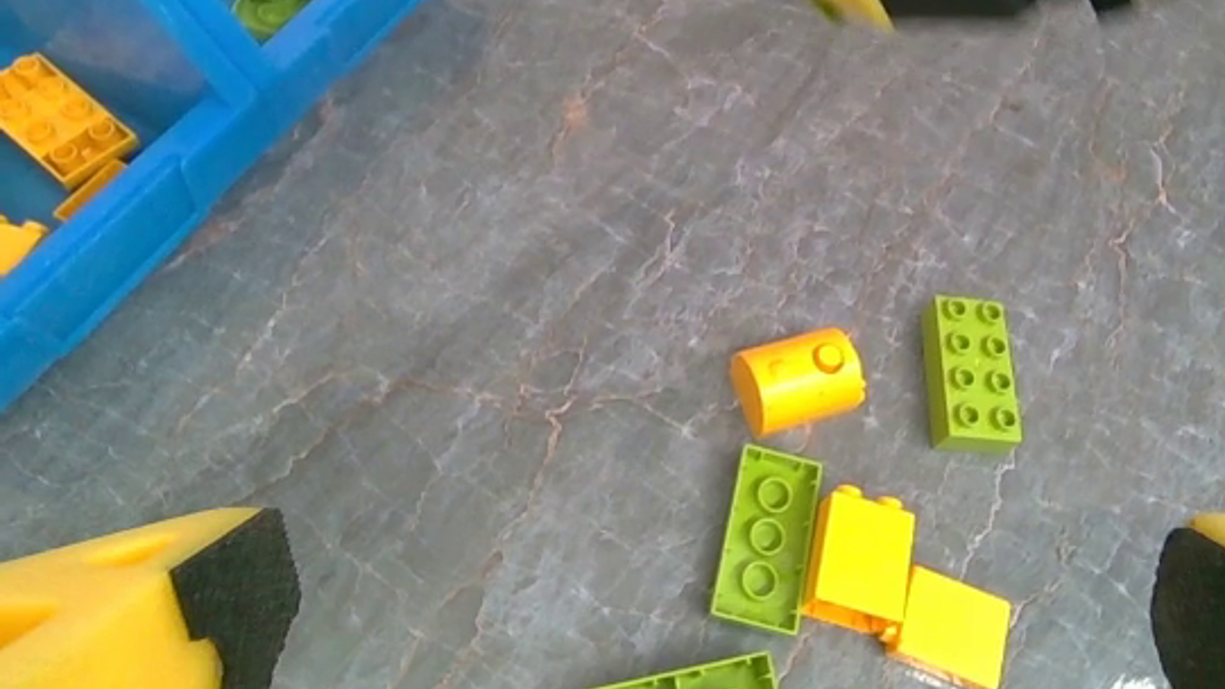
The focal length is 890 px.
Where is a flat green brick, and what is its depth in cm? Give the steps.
Location: (972, 372)
Endpoints: (964, 297), (977, 449)
Span in the image = √((977 − 964)² + (449 − 297)²) = 153 px
Real span ≈ 6.4 cm
Depth = focal length × real span ÷ span in the image = 890 × 6.4 ÷ 153 = 37.2 cm
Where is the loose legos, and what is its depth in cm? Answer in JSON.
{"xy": [768, 533], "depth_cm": 33.5}
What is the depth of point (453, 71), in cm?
43.4
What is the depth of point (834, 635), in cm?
32.8
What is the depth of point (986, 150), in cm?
46.5
